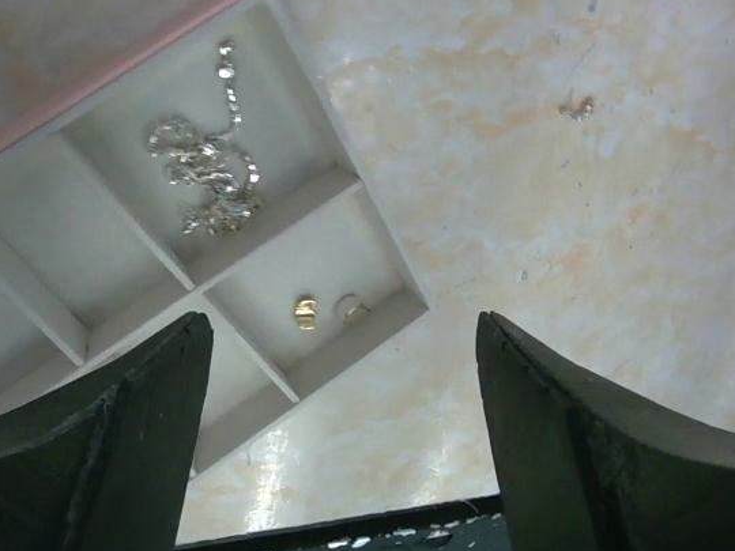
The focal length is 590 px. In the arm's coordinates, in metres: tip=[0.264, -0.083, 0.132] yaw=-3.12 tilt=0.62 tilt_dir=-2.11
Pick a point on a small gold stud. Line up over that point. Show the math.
Small gold stud: pixel (305, 305)
Where the gripper would land: (243, 206)
Error right in the picture ≈ 0.028 m
Error up in the picture ≈ -0.053 m
Picture right, in the arm's axes = (cos(yaw), sin(yaw)) = (cos(-3.12), sin(-3.12)) = (-1.000, -0.022)
Picture up, in the arm's axes = (-sin(yaw), cos(yaw)) = (0.022, -1.000)
Move = error right * picture right + error up * picture up = 0.028 * (-1.000, -0.022) + (-0.053) * (0.022, -1.000) = (-0.029, 0.052) m
New position = tip + move = (0.264, -0.083) + (-0.029, 0.052) = (0.235, -0.031) m
Distance to move = sqrt((-0.029)^2 + 0.052^2) = 0.060 m
Lined up already (within 0.02 m)? 0.060 >= 0.02, so no
